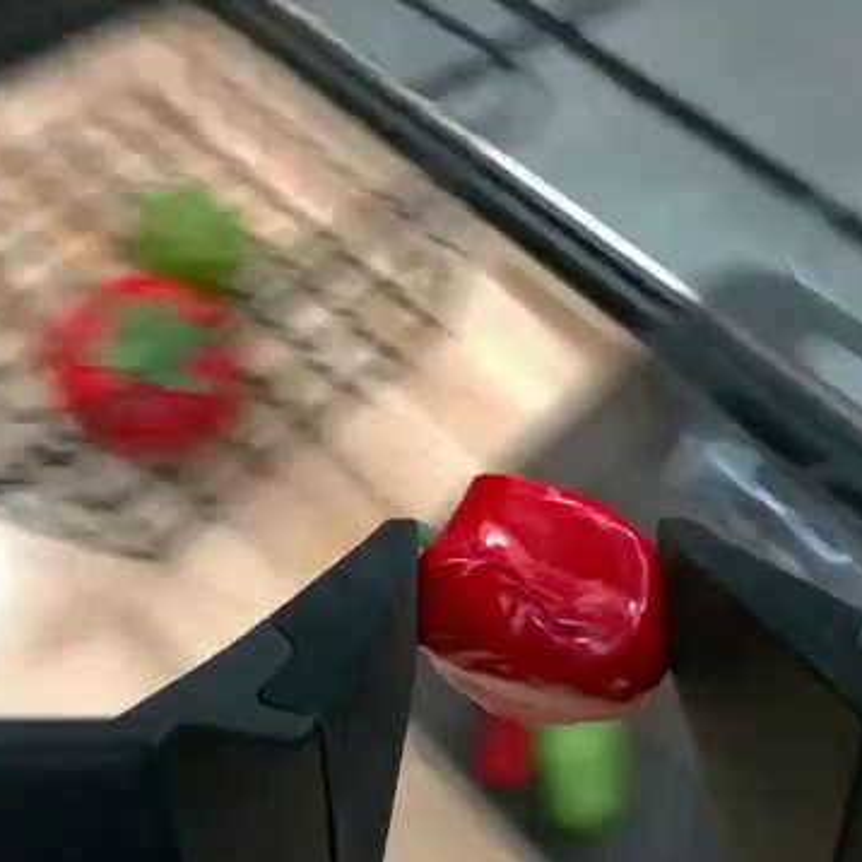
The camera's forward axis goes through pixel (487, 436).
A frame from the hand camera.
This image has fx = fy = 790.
Query: Assuming the axes x right, y down, z forward, what is the location of the red tomato-like toy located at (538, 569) in mm relative to the camera?
Result: (7, 17, 94)
